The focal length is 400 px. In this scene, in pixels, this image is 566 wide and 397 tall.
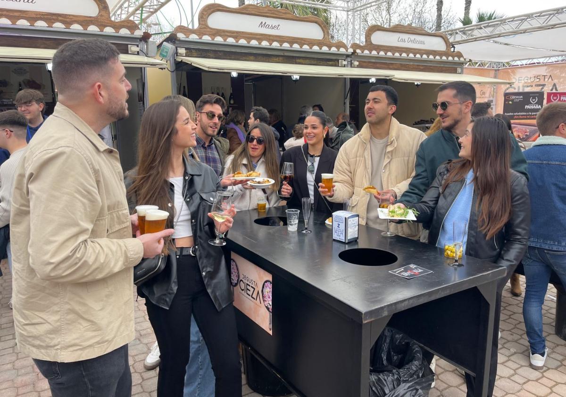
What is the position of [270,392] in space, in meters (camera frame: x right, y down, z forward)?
(-0.08, 1.30, 2.70)

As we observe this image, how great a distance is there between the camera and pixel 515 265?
2.37 meters

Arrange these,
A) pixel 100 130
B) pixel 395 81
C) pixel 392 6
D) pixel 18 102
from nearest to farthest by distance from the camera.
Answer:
pixel 100 130, pixel 18 102, pixel 395 81, pixel 392 6

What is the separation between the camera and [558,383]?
2818mm

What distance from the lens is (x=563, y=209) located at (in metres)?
3.01

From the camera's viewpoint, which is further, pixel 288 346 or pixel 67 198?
pixel 288 346

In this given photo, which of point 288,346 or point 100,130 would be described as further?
point 288,346

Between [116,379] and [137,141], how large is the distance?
4.12ft

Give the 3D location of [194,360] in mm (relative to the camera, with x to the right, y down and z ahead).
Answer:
(-524, 958, 2371)

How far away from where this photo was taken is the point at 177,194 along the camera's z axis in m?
2.09

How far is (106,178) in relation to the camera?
1414mm

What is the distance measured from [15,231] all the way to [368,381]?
57.0 inches

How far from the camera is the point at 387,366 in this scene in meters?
2.33

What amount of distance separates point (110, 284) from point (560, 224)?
10.1ft

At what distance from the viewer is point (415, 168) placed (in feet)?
10.3

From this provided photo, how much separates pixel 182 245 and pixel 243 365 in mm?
1330

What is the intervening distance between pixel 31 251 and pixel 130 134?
25.1 ft

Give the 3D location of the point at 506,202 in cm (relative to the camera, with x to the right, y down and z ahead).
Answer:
(130, 2, 233)

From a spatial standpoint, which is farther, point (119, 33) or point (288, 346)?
point (119, 33)

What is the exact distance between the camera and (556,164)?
9.89ft

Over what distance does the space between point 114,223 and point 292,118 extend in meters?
10.1

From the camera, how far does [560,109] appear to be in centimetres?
314

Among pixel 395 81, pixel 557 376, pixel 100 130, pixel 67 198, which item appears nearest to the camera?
pixel 67 198
